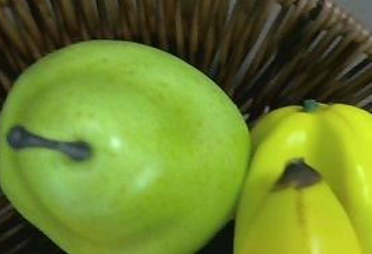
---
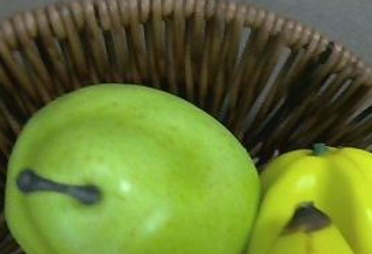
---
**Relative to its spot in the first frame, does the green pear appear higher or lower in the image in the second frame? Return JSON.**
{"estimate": "lower"}

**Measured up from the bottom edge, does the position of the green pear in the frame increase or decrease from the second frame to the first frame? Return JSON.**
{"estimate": "increase"}

